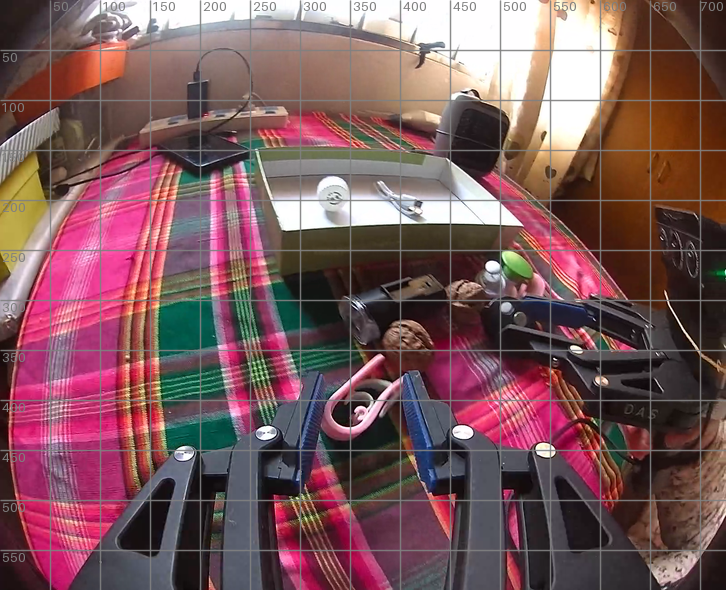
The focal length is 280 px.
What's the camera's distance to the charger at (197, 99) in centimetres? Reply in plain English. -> Around 28.7 centimeters.
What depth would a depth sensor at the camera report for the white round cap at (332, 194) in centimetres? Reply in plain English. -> The camera is 22.0 centimeters from the white round cap at (332, 194).
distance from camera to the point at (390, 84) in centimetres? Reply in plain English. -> Estimated at 51.0 centimeters.
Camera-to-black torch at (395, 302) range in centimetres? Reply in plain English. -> It's 15.7 centimeters away.
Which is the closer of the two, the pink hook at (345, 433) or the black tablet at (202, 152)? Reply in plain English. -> The pink hook is nearer.
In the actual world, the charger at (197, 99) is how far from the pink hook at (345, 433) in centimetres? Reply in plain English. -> Estimated: 48.8 centimeters.
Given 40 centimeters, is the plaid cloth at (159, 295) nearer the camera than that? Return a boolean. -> true
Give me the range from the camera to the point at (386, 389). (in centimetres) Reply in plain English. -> That's 13.1 centimeters.
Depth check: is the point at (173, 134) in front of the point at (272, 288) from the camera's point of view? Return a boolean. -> false
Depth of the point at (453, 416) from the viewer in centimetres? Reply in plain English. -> I'd say 8.6 centimeters.
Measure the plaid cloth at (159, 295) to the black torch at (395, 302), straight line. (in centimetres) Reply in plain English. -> The distance is about 14.9 centimeters.
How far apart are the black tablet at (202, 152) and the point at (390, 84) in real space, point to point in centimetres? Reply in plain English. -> Best guess: 50.4 centimeters.
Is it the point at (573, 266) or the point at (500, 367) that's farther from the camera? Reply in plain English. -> The point at (573, 266) is farther.
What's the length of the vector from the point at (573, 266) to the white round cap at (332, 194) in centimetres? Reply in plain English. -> 33.8 centimeters or so.
